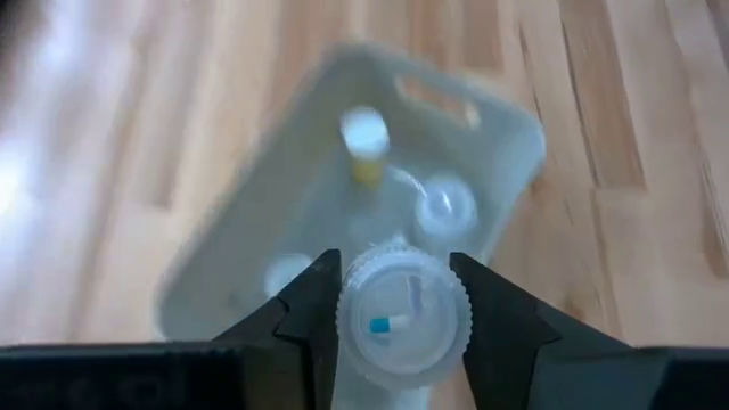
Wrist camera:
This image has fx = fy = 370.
Query: What's the depth of the white cap at column 366, row 134 in this frame?
Result: 21.9 cm
Query: Do you know how wide the white cap at column 366, row 134 is?
Result: 2.7 cm
